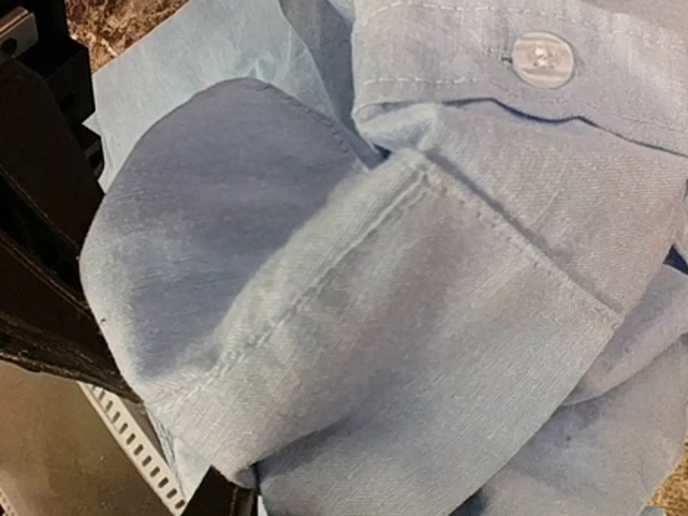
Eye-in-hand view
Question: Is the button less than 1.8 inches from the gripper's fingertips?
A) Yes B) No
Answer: B

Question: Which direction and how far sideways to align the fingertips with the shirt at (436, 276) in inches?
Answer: Right: 0.7 inches

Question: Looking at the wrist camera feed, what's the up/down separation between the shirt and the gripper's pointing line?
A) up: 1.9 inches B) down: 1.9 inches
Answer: A

